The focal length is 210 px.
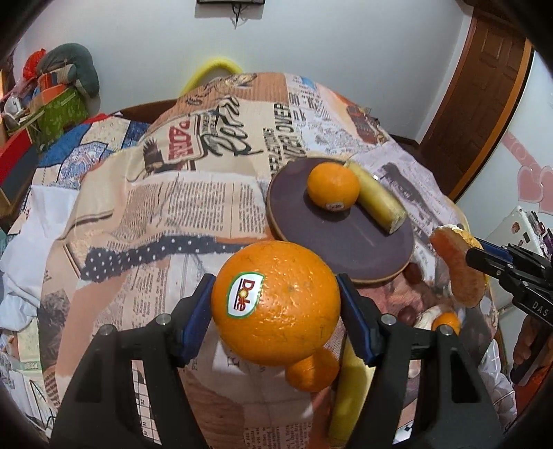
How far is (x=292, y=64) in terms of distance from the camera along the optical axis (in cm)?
116.2

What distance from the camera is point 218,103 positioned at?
418mm

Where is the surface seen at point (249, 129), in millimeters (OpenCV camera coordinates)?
(-57, -191, 402)

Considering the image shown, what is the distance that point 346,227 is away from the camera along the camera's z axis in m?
0.240

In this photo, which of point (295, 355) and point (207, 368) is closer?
point (295, 355)

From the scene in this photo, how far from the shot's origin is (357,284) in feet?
0.631

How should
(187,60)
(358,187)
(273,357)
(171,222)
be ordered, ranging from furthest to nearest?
1. (187,60)
2. (358,187)
3. (171,222)
4. (273,357)

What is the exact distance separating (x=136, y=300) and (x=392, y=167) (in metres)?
0.427

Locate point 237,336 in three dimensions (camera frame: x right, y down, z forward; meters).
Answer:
(-0.016, 0.047, 0.078)

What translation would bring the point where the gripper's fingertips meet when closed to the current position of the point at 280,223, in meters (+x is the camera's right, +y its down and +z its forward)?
(0.003, -0.034, 0.080)

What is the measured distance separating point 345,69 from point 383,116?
26.24 inches

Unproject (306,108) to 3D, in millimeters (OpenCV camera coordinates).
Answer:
(79, -306, 505)

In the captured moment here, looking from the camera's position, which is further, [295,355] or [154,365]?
[295,355]

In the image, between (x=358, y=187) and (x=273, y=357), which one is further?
(x=358, y=187)

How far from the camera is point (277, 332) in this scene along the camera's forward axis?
7.5cm

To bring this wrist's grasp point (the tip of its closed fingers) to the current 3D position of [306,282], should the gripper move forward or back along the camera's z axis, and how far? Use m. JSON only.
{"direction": "back", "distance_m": 0.043}

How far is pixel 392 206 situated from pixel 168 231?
24.9cm

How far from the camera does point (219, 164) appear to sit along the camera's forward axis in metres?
0.267

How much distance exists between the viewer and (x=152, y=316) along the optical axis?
0.441 feet

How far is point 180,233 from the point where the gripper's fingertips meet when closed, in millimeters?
108

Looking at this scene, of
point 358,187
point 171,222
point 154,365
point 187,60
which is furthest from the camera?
point 187,60

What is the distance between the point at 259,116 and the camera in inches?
17.25

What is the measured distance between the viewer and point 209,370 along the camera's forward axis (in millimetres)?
122

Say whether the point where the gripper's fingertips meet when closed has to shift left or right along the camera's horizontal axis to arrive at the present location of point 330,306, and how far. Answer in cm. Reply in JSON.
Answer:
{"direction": "right", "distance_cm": 2.4}

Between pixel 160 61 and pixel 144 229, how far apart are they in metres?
1.374

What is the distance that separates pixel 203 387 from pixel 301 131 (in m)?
0.463

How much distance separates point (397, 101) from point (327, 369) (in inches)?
85.31
